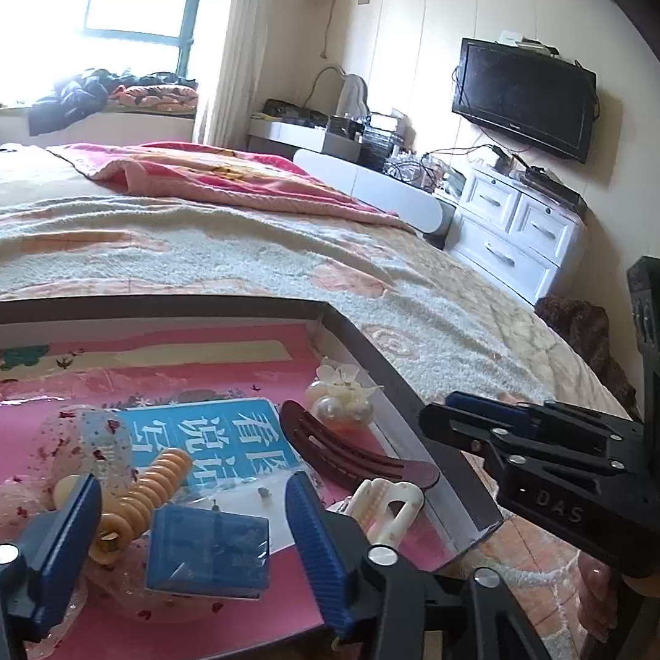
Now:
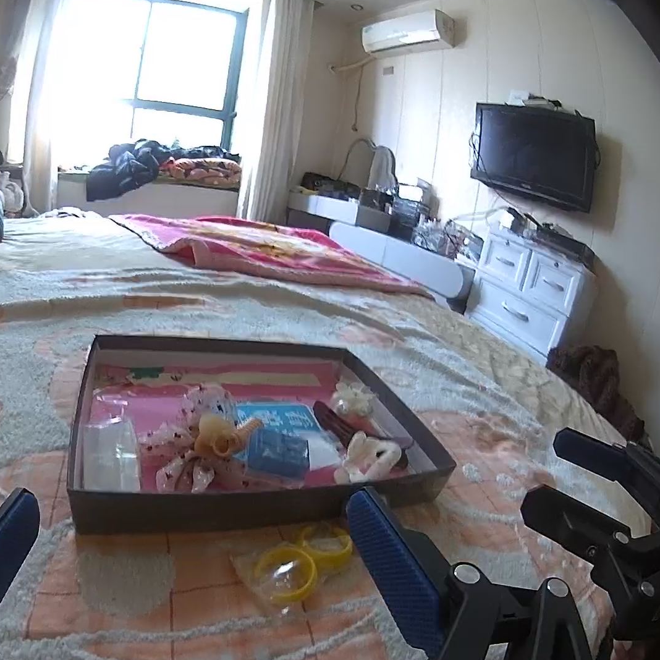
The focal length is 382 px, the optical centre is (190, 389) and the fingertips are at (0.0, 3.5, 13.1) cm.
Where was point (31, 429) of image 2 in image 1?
out of view
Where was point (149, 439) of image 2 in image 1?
out of view
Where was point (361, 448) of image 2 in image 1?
[365, 502]
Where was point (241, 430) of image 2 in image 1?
[140, 493]
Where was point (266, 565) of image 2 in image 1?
out of view
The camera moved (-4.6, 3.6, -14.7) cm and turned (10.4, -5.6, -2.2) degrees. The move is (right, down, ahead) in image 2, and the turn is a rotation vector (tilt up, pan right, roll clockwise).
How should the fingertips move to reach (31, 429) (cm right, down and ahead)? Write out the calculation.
Match in image 1: out of view, so can't triangulate
Depth ≈ 30.7 cm
Right of the camera ≈ -13.6 cm
Down from the camera ≈ 3.5 cm
Offset = (right, down, depth) − fingertips = (-13.6, 3.5, 30.7) − (0.0, 3.5, 13.1) = (-13.6, 0.0, 17.6) cm
Between the fingers? no
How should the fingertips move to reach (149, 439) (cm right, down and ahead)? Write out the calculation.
Match in image 1: out of view, so can't triangulate
Depth ≈ 28.3 cm
Right of the camera = (x − centre x) × depth / focal length = (149 − 190) × 28.3 / 382 = -3.0 cm
Down from the camera = (y − centre y) × depth / focal length = (439 − 389) × 28.3 / 382 = 3.7 cm
Offset = (right, down, depth) − fingertips = (-3.0, 3.7, 28.3) − (0.0, 3.5, 13.1) = (-3.0, 0.2, 15.2) cm
Between the fingers? no
